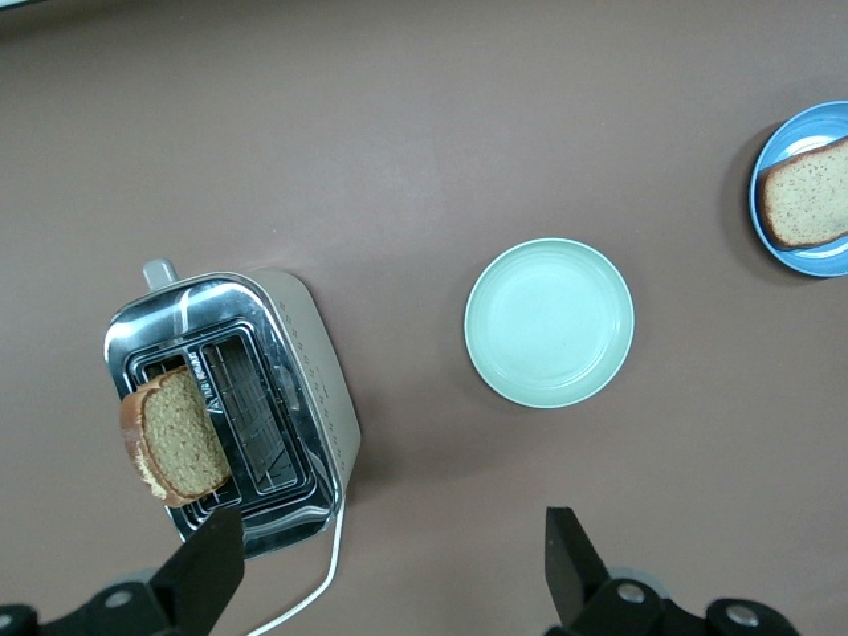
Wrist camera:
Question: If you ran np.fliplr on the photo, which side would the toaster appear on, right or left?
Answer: Right.

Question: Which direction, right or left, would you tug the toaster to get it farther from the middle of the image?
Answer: Left.

